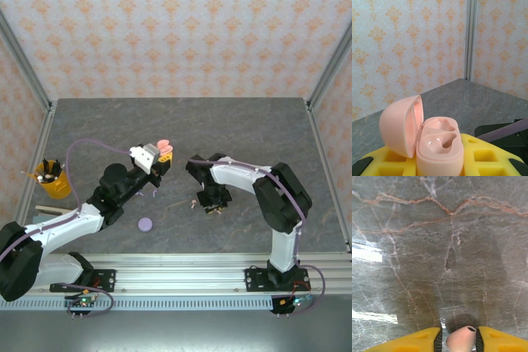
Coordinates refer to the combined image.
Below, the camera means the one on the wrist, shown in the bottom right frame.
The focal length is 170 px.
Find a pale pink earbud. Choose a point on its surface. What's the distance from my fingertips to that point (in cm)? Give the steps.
Where the fingertips would meet: at (459, 334), depth ≈ 9.3 cm
Pale pink earbud: at (462, 343), depth ≈ 8.6 cm
Forward = object depth - fingertip depth = 8.6 - 9.3 = -0.7 cm
Right of the fingertips ≈ 0.2 cm
Down from the fingertips ≈ 0.2 cm
Distance = √(forward² + right² + down²) = √((-0.7)² + 0.2² + 0.2²) = 0.8 cm
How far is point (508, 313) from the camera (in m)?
0.089
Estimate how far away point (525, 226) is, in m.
0.064
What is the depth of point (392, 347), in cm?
6.8
